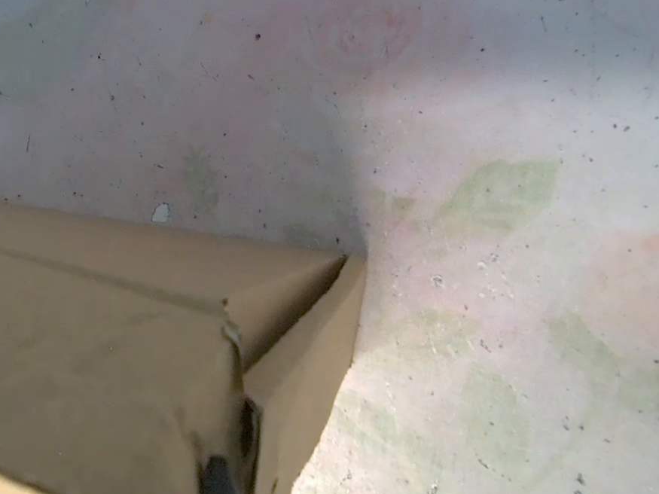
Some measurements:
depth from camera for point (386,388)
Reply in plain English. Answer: Seen from the camera, point (386,388) lies at a depth of 10.5 in.
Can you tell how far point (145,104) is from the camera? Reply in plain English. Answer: The camera sees point (145,104) at a depth of 11.0 in.
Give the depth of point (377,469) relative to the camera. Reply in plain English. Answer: The distance between the lens and point (377,469) is 10.7 in.
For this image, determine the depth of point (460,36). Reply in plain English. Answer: Seen from the camera, point (460,36) lies at a depth of 9.8 in.
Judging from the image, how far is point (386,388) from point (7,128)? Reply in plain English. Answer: A string stretched from point (386,388) to point (7,128) would measure 10.9 in.
